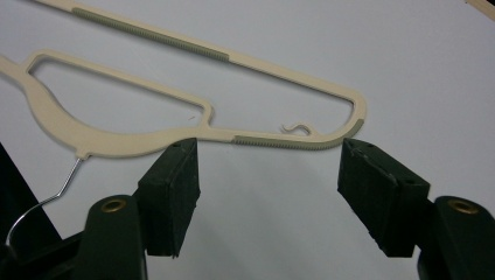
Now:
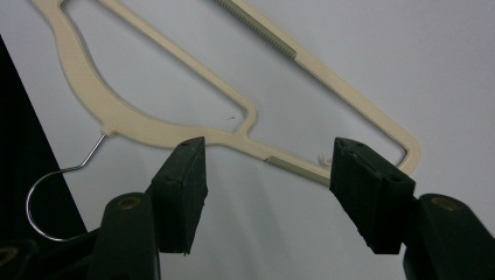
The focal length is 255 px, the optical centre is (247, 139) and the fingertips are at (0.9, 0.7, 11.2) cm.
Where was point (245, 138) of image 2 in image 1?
[208, 128]
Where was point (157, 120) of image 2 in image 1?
[126, 135]
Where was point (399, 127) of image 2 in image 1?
[338, 86]
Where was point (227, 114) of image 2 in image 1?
[187, 116]
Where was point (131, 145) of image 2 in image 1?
[106, 162]
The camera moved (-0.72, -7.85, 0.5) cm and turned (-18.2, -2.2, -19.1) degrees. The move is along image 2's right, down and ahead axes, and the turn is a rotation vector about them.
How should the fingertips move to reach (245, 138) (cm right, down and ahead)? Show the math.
Same point in image 1: (208, 128)
Lens distortion: small
Corrected for the turn = (208, 128) rotated by (18.2, 2.2, 19.1) degrees = (236, 33)
Parallax in y = 33 - 138 = -105 px
Pixels from centre = 33 - 139 = -106 px
Depth = (focal length * move down - pixels from centre * move ahead) / parallax = (255 * (-7.85) - (-106) * 0.5) / (-105) = (-2001.75 - (-53)) / (-105) = -1948.75 / (-105) = 18.6 cm
Right of the camera = (x - centre x) * depth / focal length = (245 - 247) * 18.6 / 255 = -0.1 cm
Down from the camera = (y - centre y) * depth / focal length = (138 - 139) * 18.6 / 255 = -0.1 cm
Offset = (right, down, depth) - fingertips = (-0.1, -0.1, 18.6) - (0.9, 0.7, 11.2) = (-1.0, -0.8, 7.4) cm
Between the fingers? no
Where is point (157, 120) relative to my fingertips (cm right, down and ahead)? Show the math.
Same point in image 1: (126, 135)
Lens distortion: small
Corrected for the turn = (126, 135) rotated by (18.2, 2.2, 19.1) degrees = (151, 11)
Parallax in y = 11 - 120 = -109 px
Pixels from centre = 11 - 139 = -128 px
Depth = (focal length * move down - pixels from centre * move ahead) / parallax = (255 * (-7.85) - (-128) * 0.5) / (-109) = (-2001.75 - (-64)) / (-109) = -1937.75 / (-109) = 17.8 cm
Right of the camera = (x - centre x) * depth / focal length = (157 - 247) * 17.8 / 255 = -6.3 cm
Down from the camera = (y - centre y) * depth / focal length = (120 - 139) * 17.8 / 255 = -1.3 cm
Offset = (right, down, depth) - fingertips = (-6.3, -1.3, 17.8) - (0.9, 0.7, 11.2) = (-7.2, -2.0, 6.6) cm
Between the fingers? no
